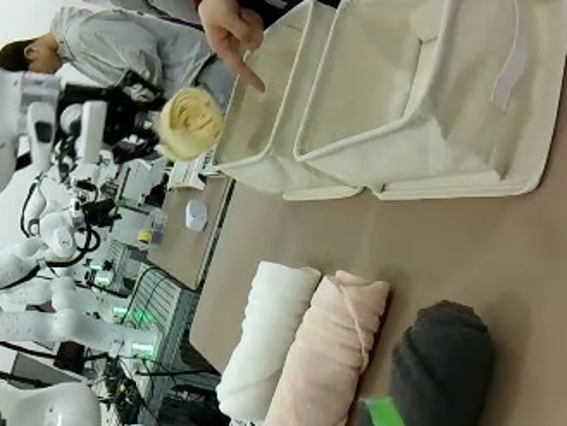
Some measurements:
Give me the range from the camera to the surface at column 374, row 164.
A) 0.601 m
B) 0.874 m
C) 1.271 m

A

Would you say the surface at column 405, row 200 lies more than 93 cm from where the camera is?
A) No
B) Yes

A

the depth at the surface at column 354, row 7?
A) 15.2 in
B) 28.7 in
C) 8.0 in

B

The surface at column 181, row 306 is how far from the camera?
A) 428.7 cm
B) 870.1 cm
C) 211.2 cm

C

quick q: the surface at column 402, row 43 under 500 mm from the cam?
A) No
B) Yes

A

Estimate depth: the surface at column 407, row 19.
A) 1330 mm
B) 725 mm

B

